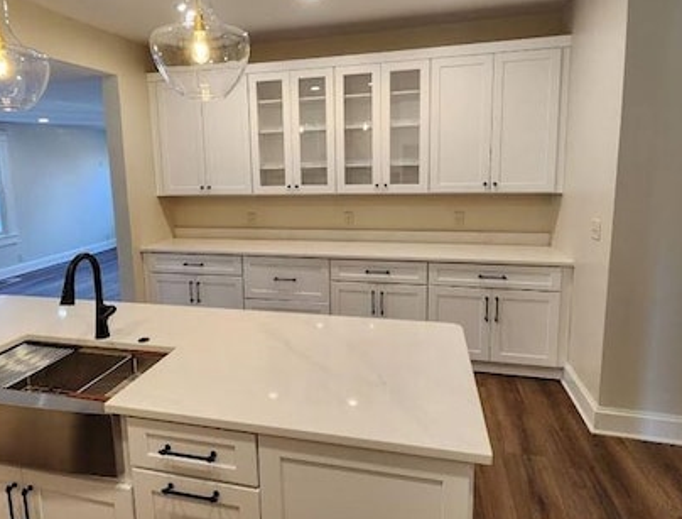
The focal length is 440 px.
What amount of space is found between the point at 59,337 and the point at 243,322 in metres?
0.74

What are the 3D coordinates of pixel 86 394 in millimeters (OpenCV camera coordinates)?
(-903, 467, 1542)

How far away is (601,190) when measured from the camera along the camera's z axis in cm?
248

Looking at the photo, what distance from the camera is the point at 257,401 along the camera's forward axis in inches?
50.7

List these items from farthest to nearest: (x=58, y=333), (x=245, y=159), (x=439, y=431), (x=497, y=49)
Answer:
(x=245, y=159), (x=497, y=49), (x=58, y=333), (x=439, y=431)

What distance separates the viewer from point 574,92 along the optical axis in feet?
9.41

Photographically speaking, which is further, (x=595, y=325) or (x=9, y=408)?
(x=595, y=325)

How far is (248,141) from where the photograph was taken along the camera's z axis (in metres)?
3.46

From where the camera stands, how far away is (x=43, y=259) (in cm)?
696

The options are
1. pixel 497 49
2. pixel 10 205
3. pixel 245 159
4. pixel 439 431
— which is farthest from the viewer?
pixel 10 205

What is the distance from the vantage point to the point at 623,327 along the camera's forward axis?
2496mm

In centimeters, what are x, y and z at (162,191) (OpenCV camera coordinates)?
(-156, -60, 368)

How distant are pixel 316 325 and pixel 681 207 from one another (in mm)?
1893

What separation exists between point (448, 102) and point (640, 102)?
121 cm

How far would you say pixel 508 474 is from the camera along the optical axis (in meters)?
2.31

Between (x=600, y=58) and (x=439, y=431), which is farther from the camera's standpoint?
(x=600, y=58)

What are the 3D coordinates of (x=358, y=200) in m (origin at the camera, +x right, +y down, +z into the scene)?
(0.13, -0.52, 3.71)

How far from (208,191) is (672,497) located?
132 inches

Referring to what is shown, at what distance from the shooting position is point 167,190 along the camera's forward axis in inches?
145

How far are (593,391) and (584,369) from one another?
0.50ft

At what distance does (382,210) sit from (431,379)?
240 centimetres

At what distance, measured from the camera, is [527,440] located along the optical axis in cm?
256

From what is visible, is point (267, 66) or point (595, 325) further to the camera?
point (267, 66)
